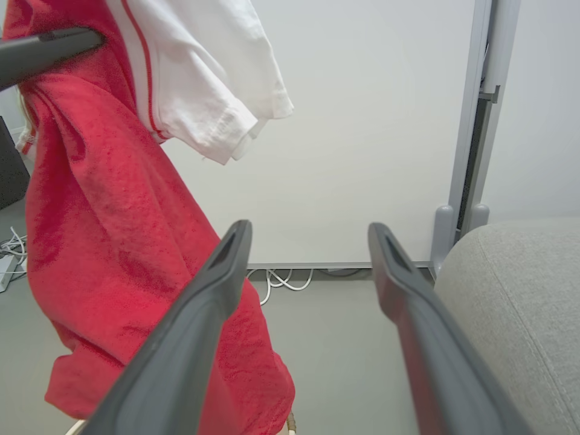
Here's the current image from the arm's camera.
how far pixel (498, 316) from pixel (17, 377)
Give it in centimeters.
It comes to 97.1 centimeters.
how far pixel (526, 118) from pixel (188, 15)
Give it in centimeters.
It comes to 67.6 centimeters.
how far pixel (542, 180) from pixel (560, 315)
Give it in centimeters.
It comes to 51.2 centimeters.
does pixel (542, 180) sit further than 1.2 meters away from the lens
no
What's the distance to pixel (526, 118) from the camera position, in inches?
21.9 inches.
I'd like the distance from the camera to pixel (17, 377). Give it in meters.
It's roughly 0.691 meters from the lens.
